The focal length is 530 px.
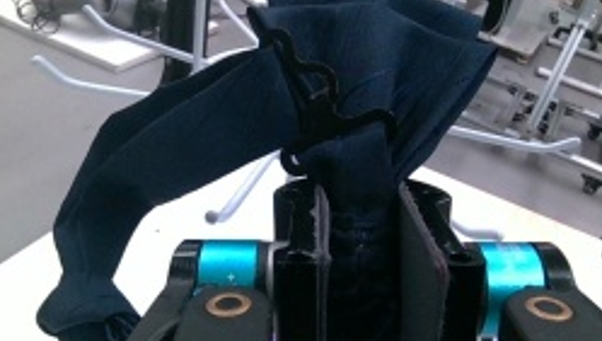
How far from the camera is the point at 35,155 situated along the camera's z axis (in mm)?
1515

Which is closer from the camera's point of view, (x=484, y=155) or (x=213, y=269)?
(x=213, y=269)

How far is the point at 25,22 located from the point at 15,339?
2.144m

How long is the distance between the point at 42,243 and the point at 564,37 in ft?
12.164

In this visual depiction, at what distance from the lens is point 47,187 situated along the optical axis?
1408mm

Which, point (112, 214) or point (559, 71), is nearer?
point (112, 214)

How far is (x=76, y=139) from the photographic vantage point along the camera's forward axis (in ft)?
5.311

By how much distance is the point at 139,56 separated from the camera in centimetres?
209.8

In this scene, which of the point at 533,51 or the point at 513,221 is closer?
the point at 513,221

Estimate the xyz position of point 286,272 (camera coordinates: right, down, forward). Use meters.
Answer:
(-0.002, 0.015, 0.079)

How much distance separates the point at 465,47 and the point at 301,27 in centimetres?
3.1

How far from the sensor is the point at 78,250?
118 millimetres

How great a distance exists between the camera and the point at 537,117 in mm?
2010

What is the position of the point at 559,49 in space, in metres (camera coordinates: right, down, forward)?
(1.659, -0.772, 3.371)

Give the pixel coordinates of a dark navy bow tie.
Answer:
(327, 114)

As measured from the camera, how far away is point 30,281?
0.391 meters

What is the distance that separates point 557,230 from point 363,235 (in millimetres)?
562

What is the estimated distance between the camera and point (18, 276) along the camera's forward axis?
0.393m
